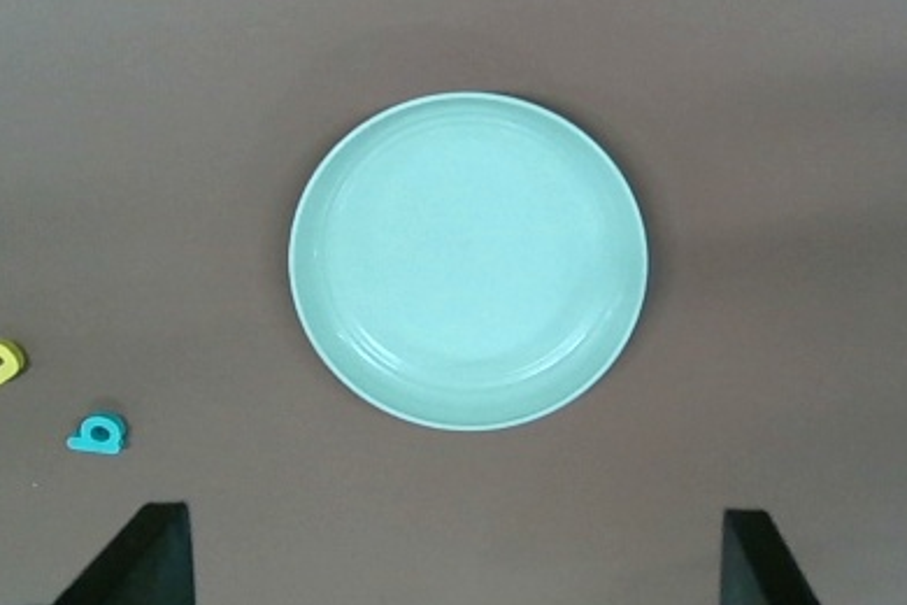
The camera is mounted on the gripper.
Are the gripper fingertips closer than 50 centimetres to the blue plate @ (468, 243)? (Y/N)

Y

